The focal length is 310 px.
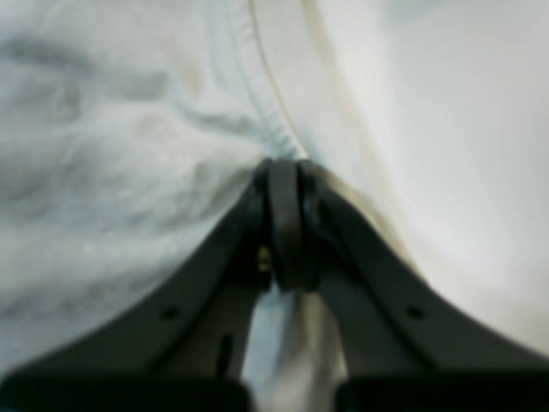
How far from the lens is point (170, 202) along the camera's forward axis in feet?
0.36

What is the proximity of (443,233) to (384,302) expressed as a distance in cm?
7.0

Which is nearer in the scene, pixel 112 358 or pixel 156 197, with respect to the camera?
pixel 112 358

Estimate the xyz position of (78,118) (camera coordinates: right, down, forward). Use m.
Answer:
(-0.066, -0.029, 0.110)

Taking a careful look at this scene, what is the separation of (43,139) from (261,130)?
0.07m

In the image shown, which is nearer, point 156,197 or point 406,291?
point 406,291

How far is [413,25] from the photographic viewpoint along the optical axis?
0.367 ft

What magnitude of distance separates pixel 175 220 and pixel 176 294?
49mm

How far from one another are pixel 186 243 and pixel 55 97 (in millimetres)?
65

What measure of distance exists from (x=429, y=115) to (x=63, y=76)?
5.05 inches

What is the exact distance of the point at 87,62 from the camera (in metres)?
0.11

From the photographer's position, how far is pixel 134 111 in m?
0.11

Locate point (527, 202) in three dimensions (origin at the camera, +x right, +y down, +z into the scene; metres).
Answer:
(0.098, -0.001, 0.113)

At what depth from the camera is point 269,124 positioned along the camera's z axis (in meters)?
0.11

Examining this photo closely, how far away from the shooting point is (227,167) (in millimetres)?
111

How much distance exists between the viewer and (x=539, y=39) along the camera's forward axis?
0.369 feet

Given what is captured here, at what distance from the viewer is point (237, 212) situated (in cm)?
9.2

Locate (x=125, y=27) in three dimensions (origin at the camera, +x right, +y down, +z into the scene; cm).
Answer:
(-5.0, -6.0, 10.9)

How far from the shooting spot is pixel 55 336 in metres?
0.11

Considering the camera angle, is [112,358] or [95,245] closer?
[112,358]

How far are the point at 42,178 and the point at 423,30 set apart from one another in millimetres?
143
